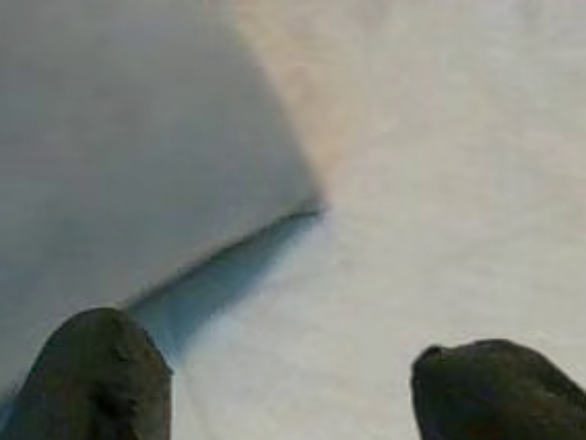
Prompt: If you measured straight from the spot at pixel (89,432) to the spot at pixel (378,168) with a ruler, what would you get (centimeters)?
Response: 37.7 cm

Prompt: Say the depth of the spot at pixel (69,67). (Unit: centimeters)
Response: 28.8 cm

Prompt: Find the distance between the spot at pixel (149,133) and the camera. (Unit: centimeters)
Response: 31.5 cm

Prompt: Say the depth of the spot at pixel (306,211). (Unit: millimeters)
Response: 407 mm

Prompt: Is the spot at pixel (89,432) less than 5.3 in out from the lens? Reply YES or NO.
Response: YES

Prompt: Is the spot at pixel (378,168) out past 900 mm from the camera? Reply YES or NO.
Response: NO

